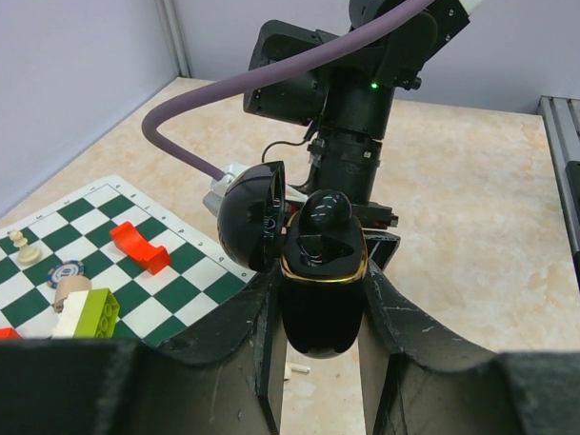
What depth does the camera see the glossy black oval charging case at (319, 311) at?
Looks like 10.4 centimetres.
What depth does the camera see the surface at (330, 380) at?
Looks like 36.2 centimetres.
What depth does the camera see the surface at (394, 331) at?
Looks like 8.1 centimetres.
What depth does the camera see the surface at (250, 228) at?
Looks like 10.3 centimetres.
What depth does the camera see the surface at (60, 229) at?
Looks like 53.9 centimetres.
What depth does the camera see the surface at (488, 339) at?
Looks like 37.7 centimetres.
